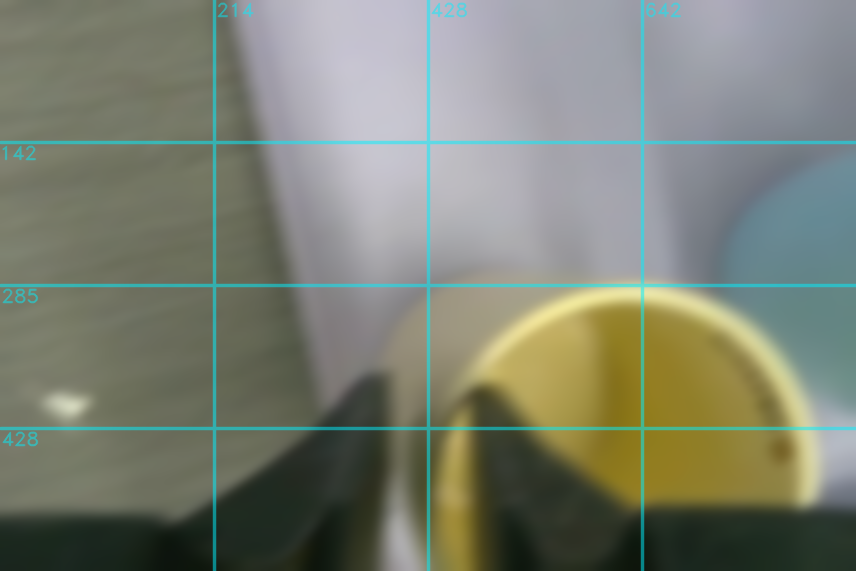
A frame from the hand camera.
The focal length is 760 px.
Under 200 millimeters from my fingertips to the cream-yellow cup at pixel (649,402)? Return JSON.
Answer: {"answer": true}
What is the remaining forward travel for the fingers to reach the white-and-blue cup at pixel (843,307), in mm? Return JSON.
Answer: {"answer_mm": 30}
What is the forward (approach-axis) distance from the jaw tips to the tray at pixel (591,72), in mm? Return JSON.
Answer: {"answer_mm": 122}
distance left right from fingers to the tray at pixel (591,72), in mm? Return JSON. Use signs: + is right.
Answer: {"right_mm": 50}
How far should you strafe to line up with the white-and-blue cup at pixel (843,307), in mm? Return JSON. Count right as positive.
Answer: {"right_mm": 97}
